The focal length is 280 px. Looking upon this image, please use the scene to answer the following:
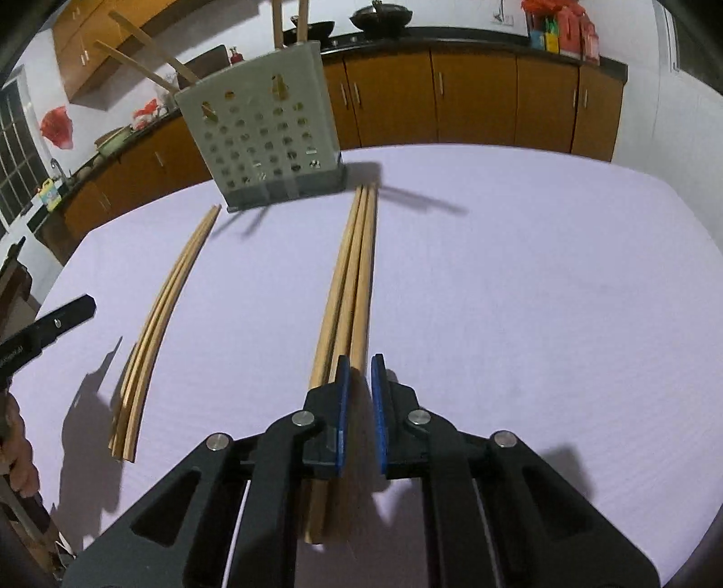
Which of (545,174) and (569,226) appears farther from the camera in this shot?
(545,174)

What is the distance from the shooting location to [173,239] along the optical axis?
26.7 cm

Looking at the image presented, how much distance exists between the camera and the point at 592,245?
163 mm

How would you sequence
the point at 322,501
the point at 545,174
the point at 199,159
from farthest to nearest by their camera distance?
the point at 199,159 → the point at 545,174 → the point at 322,501

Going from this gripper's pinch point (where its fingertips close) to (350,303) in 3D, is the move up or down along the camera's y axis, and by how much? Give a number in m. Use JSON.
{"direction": "up", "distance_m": 0.031}

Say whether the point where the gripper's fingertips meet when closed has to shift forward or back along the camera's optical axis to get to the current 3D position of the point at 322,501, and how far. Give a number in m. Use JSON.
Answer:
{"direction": "back", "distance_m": 0.036}

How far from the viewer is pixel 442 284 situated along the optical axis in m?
0.165

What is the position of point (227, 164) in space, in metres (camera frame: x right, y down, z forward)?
(-0.129, -0.125, 0.227)

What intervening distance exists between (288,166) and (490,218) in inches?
7.18

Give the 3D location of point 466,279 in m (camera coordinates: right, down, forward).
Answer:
(0.065, -0.009, 0.164)

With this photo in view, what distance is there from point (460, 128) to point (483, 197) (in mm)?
1219

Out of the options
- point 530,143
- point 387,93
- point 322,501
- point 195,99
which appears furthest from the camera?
point 530,143

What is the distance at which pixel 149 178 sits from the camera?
4.254ft

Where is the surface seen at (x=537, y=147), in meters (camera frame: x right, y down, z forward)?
(0.942, -0.783, 1.123)

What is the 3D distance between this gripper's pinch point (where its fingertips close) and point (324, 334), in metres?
0.032

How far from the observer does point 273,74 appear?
0.160 meters

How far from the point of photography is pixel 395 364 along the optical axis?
0.137 metres

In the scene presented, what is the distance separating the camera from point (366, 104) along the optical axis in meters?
1.067

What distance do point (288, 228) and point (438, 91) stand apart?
1222mm

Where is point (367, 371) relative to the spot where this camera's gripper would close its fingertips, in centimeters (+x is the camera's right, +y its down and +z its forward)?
(0.2, 0.3, 0.8)

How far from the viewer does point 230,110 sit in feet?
0.595

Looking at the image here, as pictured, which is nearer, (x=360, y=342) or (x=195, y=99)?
(x=360, y=342)

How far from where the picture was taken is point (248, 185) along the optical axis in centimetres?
24.7

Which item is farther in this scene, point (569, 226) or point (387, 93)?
point (387, 93)

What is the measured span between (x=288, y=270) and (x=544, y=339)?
173 mm

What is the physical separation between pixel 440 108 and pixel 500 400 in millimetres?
1347

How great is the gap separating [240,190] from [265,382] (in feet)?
0.661
